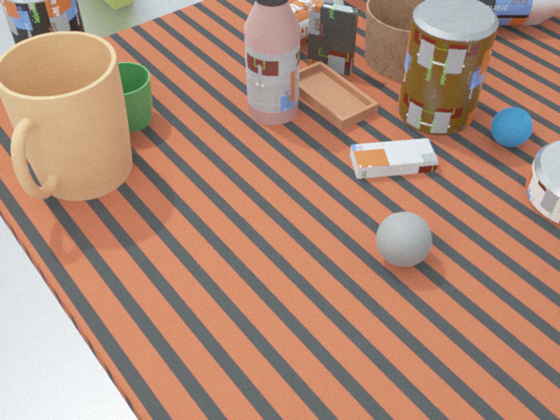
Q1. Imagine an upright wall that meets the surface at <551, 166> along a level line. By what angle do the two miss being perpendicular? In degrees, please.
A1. 0°

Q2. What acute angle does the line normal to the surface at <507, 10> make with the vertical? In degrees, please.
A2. 89°

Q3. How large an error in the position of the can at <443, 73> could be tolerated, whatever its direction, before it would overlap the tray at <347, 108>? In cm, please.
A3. 2 cm

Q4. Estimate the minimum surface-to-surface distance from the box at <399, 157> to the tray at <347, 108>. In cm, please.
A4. 4 cm

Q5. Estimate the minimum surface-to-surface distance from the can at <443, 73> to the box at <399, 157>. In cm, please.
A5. 2 cm

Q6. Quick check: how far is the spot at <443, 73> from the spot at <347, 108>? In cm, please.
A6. 11 cm

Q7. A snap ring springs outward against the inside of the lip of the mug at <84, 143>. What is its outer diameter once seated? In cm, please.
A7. 9 cm

